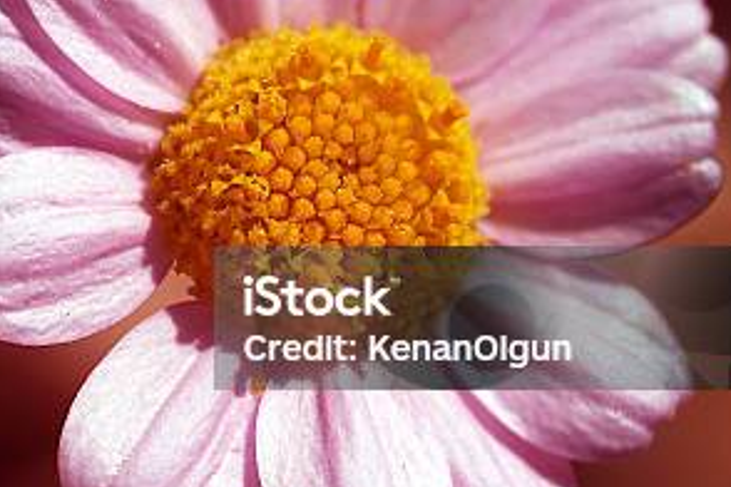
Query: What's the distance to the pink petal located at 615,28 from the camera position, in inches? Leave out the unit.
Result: 4.7
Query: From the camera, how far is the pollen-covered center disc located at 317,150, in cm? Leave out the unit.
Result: 11.3
